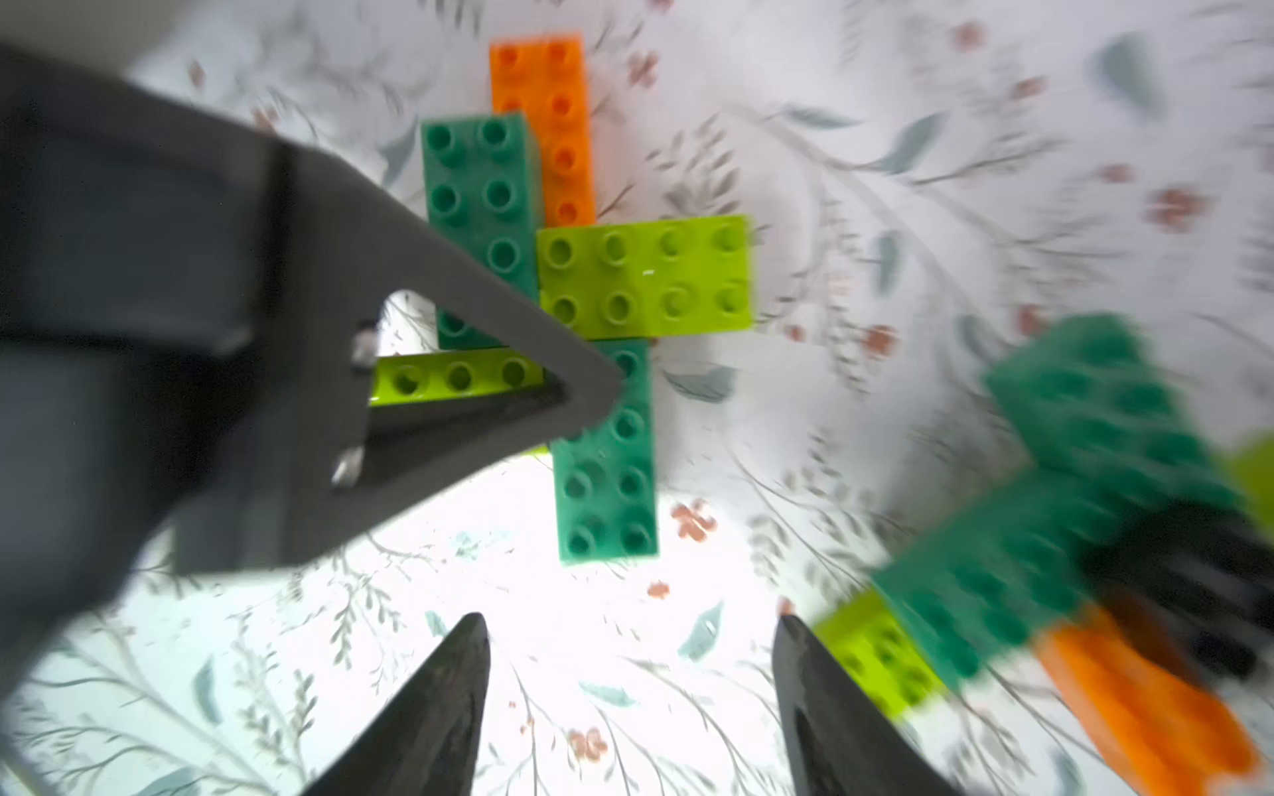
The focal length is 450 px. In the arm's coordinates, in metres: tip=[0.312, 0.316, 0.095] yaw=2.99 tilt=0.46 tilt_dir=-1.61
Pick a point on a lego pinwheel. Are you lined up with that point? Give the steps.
Lego pinwheel: at (600, 303)
Spot straight below the gripper: (641, 567)
Error right in the picture ≈ -0.012 m
Error up in the picture ≈ 0.074 m
Picture right, in the arm's axes = (cos(yaw), sin(yaw)) = (cos(2.99), sin(2.99)) = (-0.989, 0.151)
Picture up, in the arm's axes = (-sin(yaw), cos(yaw)) = (-0.151, -0.989)
Move = error right · picture right + error up · picture up = -0.012 · (-0.989, 0.151) + 0.074 · (-0.151, -0.989) = (0.001, -0.075) m
Goal = tip + move = (0.312, 0.316) + (0.001, -0.075) = (0.313, 0.241) m
Distance to move = √(0.001² + (-0.075)²) = 0.075 m
Lined up (within 0.02 m)? 0.075 ≥ 0.02, so no
